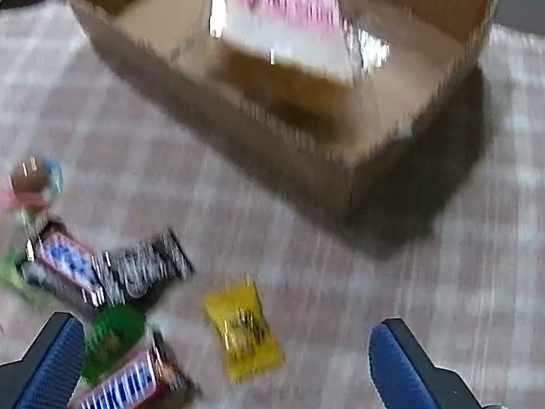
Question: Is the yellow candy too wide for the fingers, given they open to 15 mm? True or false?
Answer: true

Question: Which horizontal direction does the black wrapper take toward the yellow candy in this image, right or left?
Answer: right

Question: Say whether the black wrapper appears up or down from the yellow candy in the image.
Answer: up

